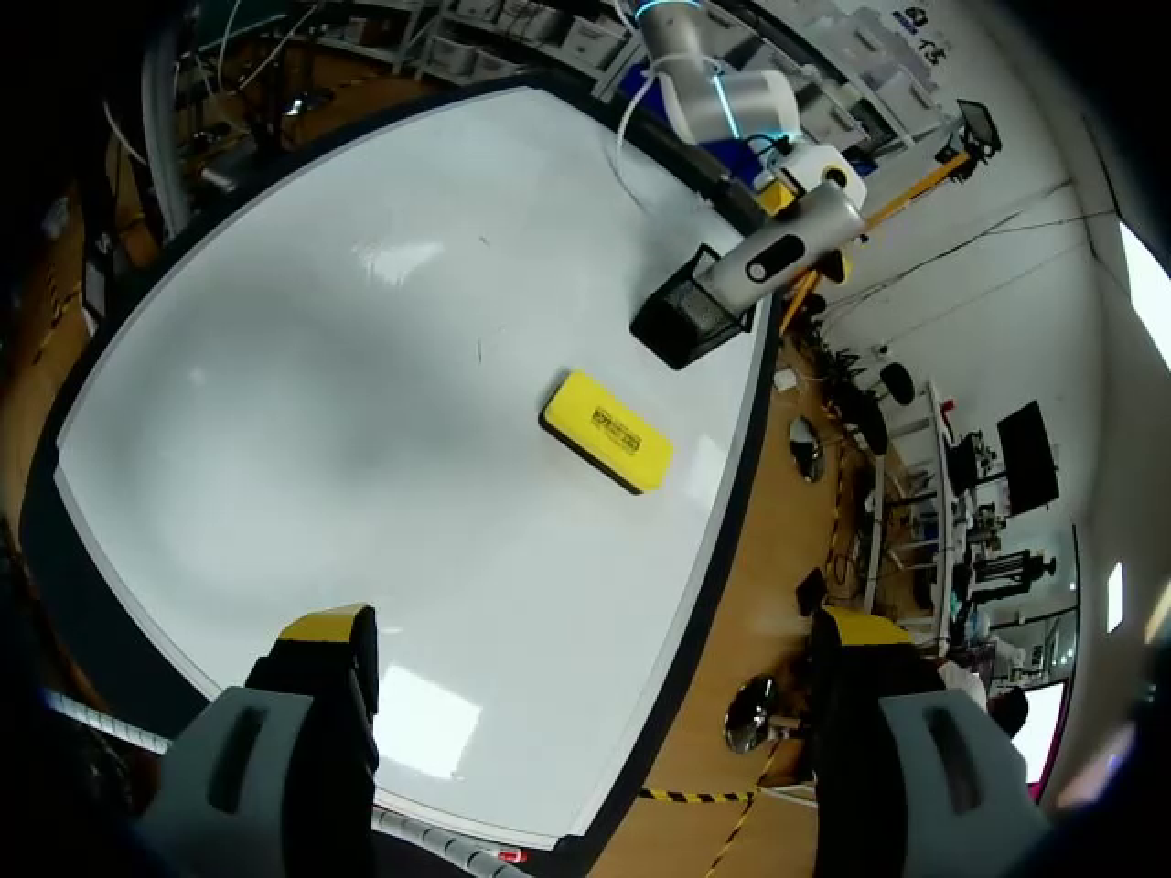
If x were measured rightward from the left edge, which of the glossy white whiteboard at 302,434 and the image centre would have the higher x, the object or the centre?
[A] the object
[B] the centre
B
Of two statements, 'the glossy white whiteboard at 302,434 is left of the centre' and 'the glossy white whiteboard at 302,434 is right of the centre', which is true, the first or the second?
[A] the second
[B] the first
B
